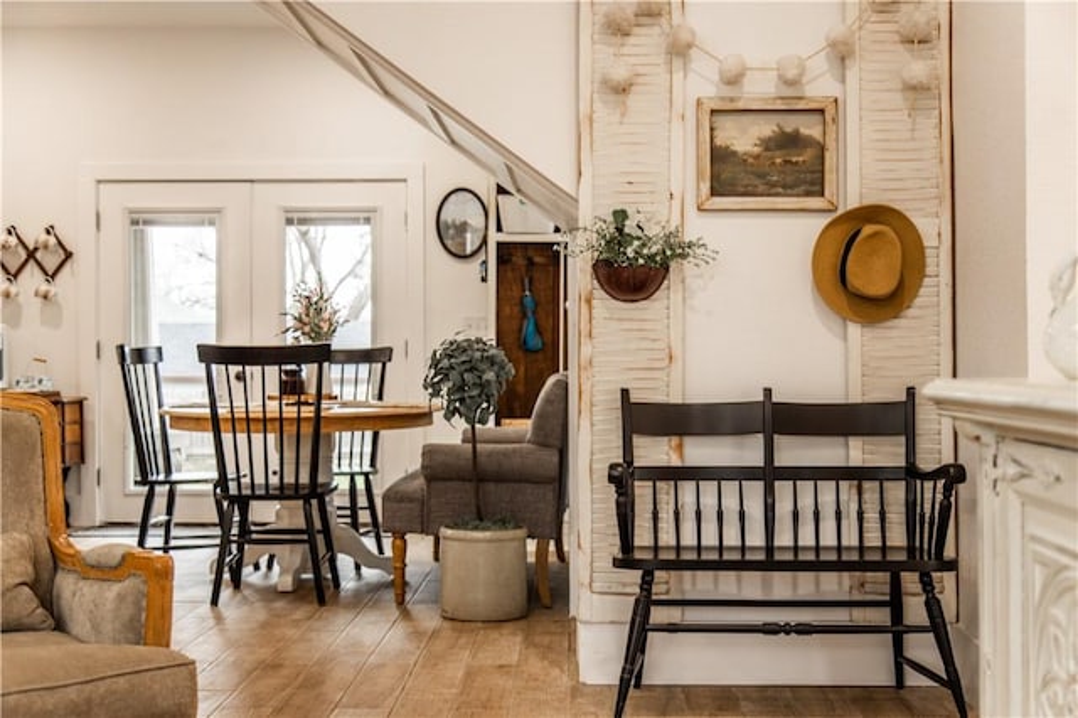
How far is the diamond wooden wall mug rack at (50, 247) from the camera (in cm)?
685.2
